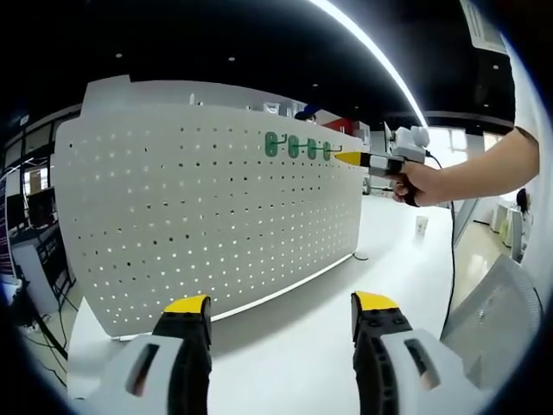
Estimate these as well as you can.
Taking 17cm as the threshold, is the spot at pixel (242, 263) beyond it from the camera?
yes
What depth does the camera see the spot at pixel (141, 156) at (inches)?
7in.
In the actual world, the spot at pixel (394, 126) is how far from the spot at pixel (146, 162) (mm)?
About 6024mm, straight-line.
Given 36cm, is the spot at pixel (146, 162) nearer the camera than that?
yes
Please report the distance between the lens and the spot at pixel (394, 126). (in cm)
The camera is 428cm from the spot at pixel (394, 126).
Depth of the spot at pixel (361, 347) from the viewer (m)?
0.06m, roughly.
